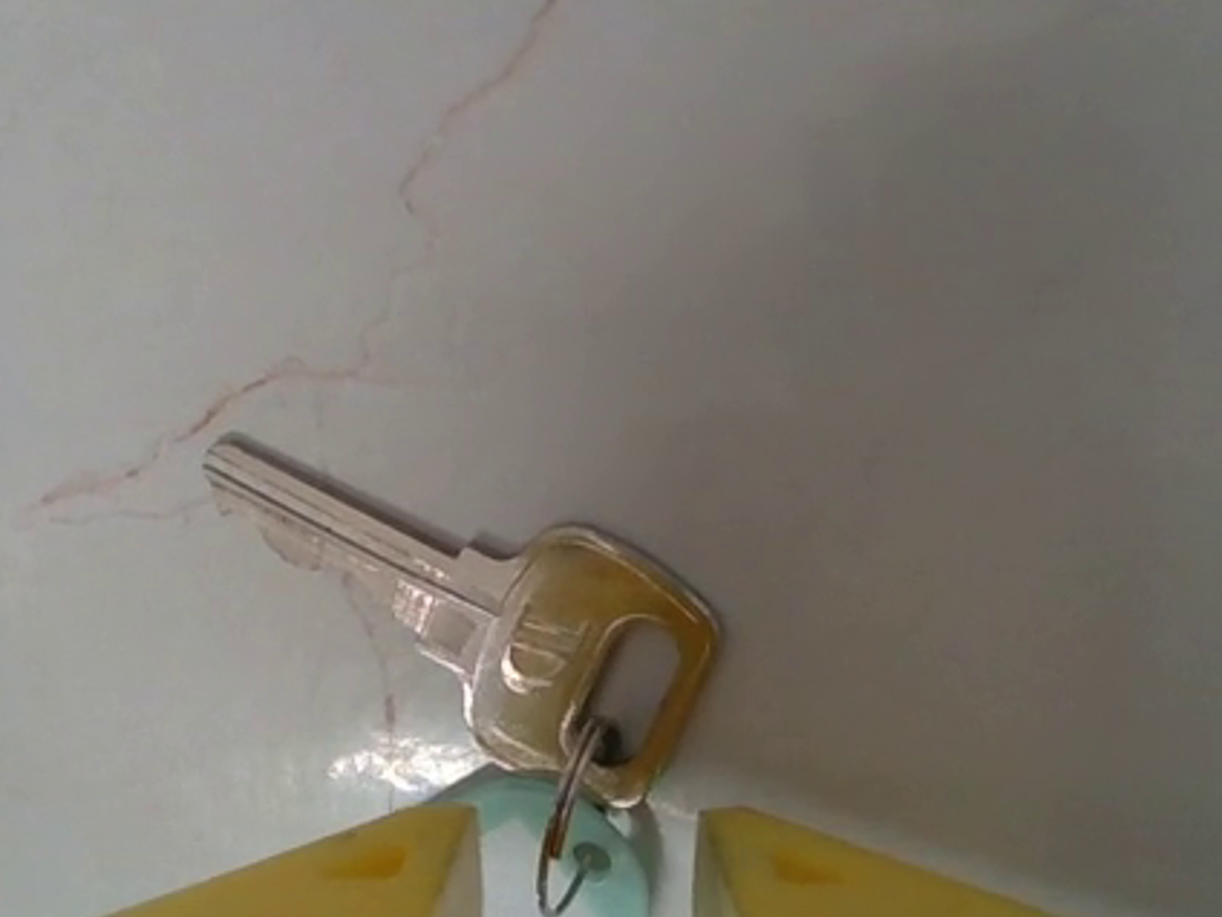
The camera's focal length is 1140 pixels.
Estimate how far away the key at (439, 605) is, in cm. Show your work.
Physical size ≈ 4.4 cm
Opposite edges: (270, 543), (694, 700)
Size in pixels = sqrt((694 - 270)^2 + (700 - 543)^2) = 452 px
Distance from the camera = focal length * physical size / size in pixels = 1140 * 4.4 / 452 = 11.1 cm
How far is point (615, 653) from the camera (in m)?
0.102
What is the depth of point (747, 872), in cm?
7.9
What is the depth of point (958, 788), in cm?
9.6
